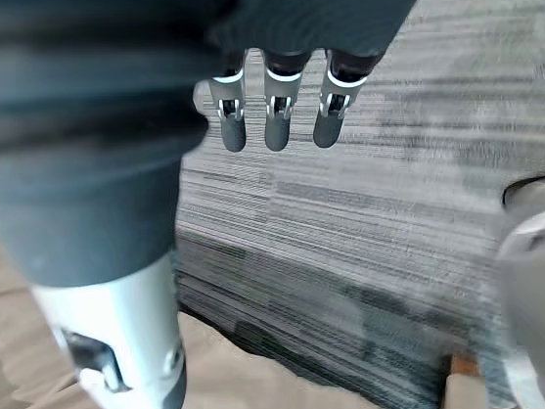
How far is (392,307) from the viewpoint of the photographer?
2.093 feet

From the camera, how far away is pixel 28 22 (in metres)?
0.04

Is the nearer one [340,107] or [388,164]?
[340,107]

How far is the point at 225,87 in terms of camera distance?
0.14 m

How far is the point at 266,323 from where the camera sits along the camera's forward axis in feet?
2.68

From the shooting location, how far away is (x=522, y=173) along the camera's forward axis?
1.652 ft

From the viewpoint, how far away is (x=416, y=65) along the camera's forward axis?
57.4cm

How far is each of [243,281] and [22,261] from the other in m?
0.82

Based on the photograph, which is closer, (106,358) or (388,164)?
(106,358)

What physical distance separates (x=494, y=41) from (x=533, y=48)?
0.192 ft

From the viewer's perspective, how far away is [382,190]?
0.62m

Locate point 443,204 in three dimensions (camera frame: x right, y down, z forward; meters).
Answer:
(0.318, 0.002, 0.566)

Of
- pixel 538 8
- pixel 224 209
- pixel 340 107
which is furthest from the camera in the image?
pixel 224 209

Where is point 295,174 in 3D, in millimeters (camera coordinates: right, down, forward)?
(57, -73, 731)

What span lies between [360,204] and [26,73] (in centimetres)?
64.9

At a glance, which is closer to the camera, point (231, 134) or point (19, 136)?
point (19, 136)

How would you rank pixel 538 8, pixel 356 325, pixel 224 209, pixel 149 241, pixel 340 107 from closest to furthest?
1. pixel 149 241
2. pixel 340 107
3. pixel 538 8
4. pixel 356 325
5. pixel 224 209

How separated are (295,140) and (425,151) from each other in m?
0.28

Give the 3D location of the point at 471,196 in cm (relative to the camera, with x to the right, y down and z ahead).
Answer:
(35.1, -1.4, 54.3)

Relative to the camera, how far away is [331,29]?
2.86 inches

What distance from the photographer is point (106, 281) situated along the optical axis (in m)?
0.06

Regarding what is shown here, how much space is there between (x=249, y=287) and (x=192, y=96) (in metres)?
0.82

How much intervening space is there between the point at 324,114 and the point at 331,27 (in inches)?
3.47
